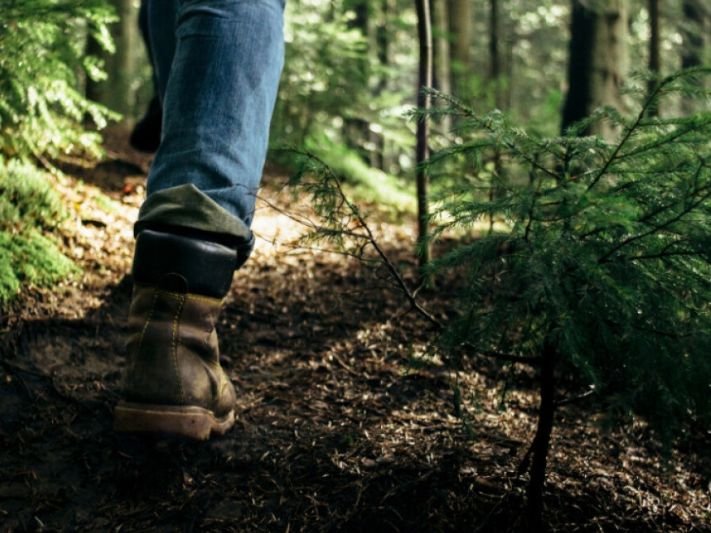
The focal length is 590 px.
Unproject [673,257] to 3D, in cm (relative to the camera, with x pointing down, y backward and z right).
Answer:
(-2, -131, 67)

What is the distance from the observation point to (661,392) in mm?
1132

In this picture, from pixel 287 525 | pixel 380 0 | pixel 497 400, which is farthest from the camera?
pixel 380 0

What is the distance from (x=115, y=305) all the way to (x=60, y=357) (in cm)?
51

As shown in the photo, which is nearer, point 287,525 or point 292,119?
point 287,525

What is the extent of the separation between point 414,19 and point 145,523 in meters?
18.0

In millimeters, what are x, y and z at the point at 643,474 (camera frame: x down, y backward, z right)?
(620, -1819, 851)

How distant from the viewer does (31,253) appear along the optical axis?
2.64 m

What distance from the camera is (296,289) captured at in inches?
132

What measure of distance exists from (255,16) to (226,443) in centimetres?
133

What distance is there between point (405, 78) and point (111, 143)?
2524cm

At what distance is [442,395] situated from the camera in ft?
7.29

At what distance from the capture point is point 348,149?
8761 millimetres

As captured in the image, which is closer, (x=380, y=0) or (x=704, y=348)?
(x=704, y=348)

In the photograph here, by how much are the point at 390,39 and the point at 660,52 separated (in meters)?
5.10

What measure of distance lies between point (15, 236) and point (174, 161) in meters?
1.52

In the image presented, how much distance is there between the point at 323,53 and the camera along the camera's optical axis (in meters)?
7.49

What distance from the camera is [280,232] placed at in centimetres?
450

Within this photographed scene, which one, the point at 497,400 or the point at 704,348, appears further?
the point at 497,400

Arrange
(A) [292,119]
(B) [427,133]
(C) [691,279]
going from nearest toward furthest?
(C) [691,279]
(B) [427,133]
(A) [292,119]

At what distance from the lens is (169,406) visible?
1.58 metres

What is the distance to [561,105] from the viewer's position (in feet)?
32.7

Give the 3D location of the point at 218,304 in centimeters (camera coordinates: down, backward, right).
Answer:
(11, -173, -41)
